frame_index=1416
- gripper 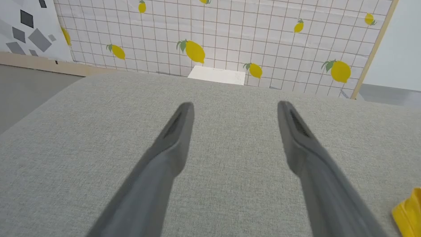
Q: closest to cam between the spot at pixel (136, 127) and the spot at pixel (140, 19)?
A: the spot at pixel (136, 127)
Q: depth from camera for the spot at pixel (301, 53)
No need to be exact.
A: 810 millimeters
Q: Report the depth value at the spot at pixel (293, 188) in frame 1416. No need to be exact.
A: 224 millimeters
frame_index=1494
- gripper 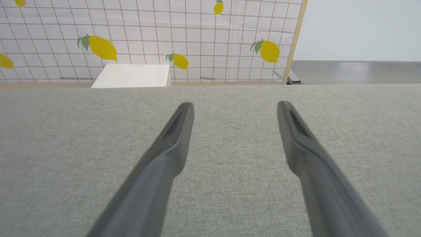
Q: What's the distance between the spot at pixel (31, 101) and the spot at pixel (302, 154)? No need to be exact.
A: 334 millimeters
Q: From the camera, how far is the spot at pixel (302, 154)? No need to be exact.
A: 81 millimeters
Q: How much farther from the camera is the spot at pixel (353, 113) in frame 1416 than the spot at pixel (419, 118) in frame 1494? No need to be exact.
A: 67 millimeters
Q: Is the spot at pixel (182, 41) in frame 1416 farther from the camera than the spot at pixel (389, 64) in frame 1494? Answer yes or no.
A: no
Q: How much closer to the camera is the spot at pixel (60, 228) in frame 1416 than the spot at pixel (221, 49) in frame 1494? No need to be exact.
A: 589 millimeters
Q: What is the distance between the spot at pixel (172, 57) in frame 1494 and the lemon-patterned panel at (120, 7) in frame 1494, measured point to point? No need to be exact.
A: 228 millimeters
